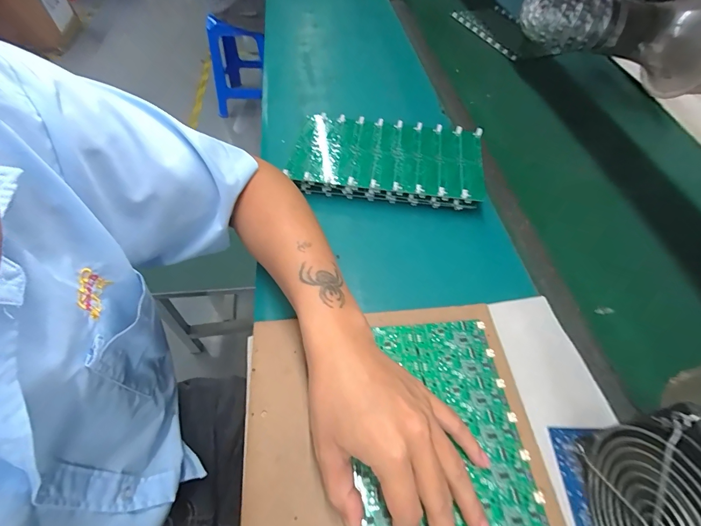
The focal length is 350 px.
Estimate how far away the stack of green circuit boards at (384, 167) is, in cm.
48.4
